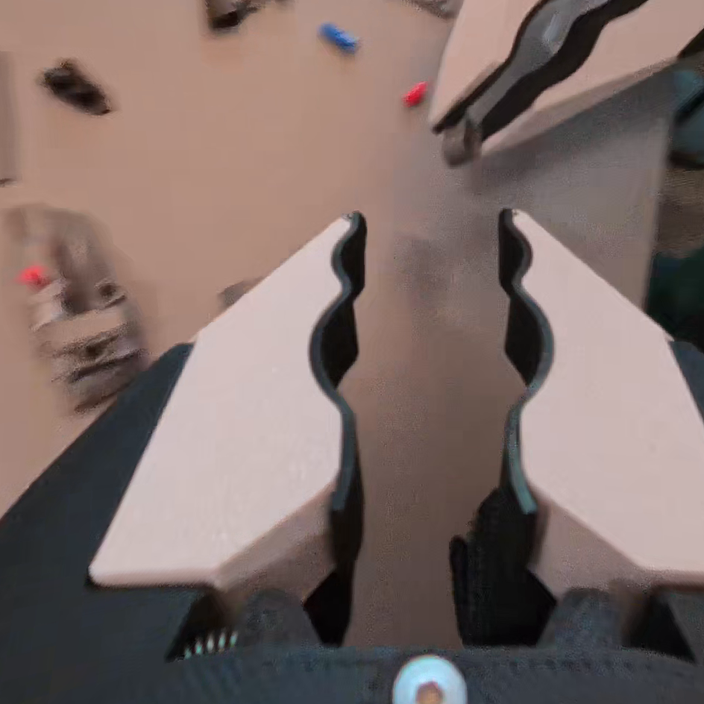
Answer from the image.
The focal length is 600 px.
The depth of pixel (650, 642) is 6 centimeters.
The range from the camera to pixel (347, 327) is 11 centimeters.
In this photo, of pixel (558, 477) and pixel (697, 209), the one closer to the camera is pixel (558, 477).
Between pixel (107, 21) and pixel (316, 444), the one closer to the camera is pixel (316, 444).
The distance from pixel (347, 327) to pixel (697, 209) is 128 centimeters.
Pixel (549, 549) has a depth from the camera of 7 centimeters.
